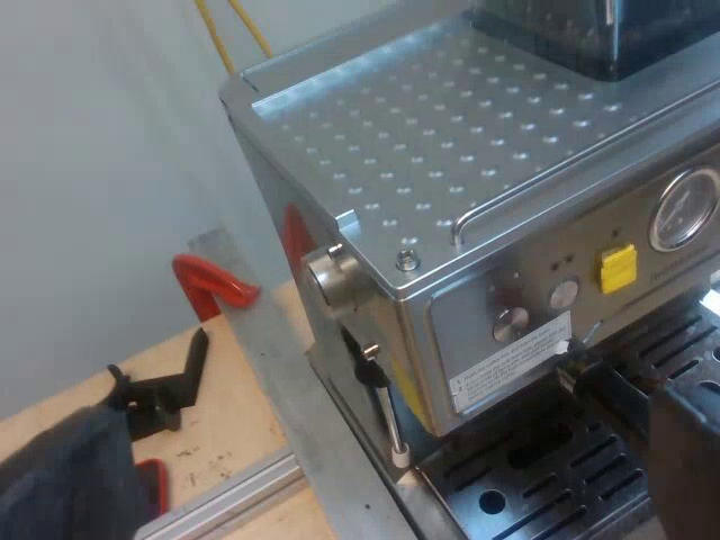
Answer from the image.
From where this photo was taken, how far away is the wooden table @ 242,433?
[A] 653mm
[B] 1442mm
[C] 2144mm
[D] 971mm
[A] 653mm
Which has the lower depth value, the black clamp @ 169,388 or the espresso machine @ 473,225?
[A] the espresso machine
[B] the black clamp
[A] the espresso machine
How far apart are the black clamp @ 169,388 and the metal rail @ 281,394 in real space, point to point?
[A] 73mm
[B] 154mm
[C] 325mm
[B] 154mm
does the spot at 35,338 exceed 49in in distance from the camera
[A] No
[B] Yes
[A] No
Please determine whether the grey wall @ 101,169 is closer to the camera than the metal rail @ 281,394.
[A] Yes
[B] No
[B] No
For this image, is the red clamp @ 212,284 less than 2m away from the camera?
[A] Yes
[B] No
[A] Yes
